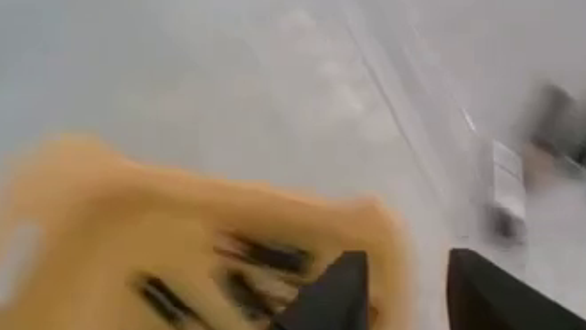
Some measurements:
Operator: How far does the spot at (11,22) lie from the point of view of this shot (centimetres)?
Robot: Approximately 34.6 centimetres.
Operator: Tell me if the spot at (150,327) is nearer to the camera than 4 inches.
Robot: No.
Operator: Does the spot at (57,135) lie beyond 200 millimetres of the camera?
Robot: Yes.
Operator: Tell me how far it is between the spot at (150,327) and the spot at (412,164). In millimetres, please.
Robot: 131 millimetres or so.
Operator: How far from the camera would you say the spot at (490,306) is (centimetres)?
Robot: It's roughly 7.6 centimetres from the lens.
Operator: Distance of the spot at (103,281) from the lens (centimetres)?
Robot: Its depth is about 25.4 centimetres.
